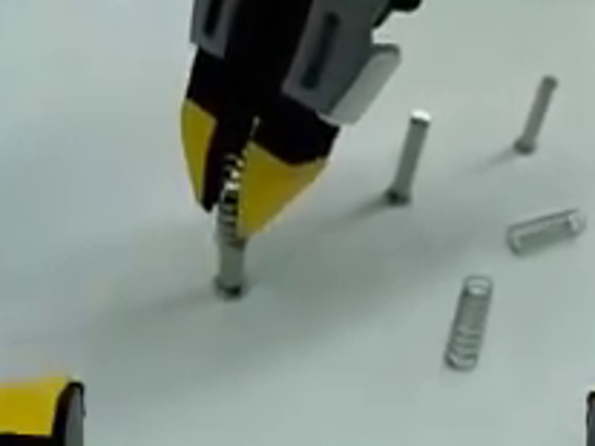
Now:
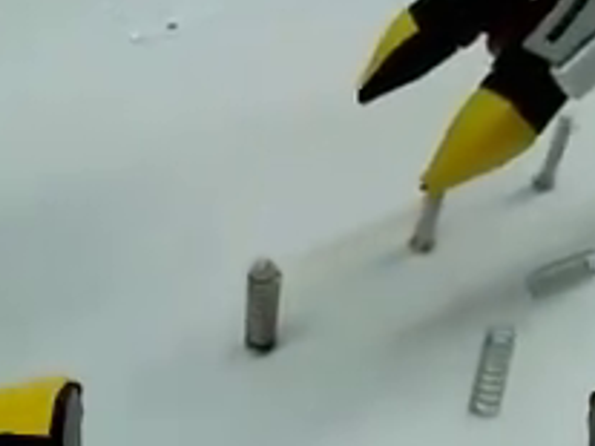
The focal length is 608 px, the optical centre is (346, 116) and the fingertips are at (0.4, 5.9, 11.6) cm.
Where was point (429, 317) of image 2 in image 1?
[407, 270]
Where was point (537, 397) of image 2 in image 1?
[516, 353]
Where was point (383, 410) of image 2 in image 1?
[358, 361]
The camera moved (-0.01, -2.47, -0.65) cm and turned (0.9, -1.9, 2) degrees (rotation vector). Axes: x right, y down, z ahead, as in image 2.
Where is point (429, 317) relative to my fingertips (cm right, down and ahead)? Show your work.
In image 1: (407, 270)
Lens distortion: too large to triangulate
Depth by eye ≈ 31.4 cm
Right of the camera ≈ 4.5 cm
Down from the camera ≈ 10.9 cm
From the fingertips = (right, down, depth) - fingertips = (4.5, 10.9, 31.4) - (0.4, 5.9, 11.6) = (4.1, 5.0, 19.8) cm
Would the fingertips close on that exact spot? no
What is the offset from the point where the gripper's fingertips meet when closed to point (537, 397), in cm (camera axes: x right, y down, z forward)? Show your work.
In image 1: (516, 353)
Lens distortion: too large to triangulate
Depth by eye ≈ 27.2 cm
Right of the camera ≈ 9.6 cm
Down from the camera ≈ 14.1 cm
From the fingertips = (right, down, depth) - fingertips = (9.6, 14.1, 27.2) - (0.4, 5.9, 11.6) = (9.2, 8.2, 15.6) cm
Would the fingertips close on that exact spot? no
